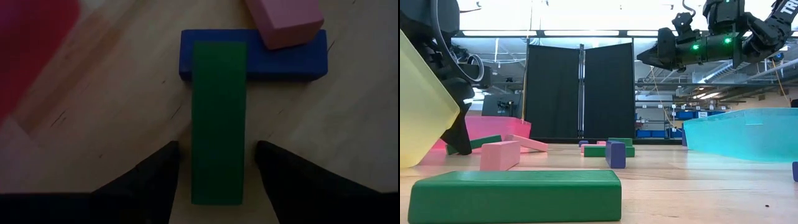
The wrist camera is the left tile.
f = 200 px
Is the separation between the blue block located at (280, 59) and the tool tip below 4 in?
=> Yes.
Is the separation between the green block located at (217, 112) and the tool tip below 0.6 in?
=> No.
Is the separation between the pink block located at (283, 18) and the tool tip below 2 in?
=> No.
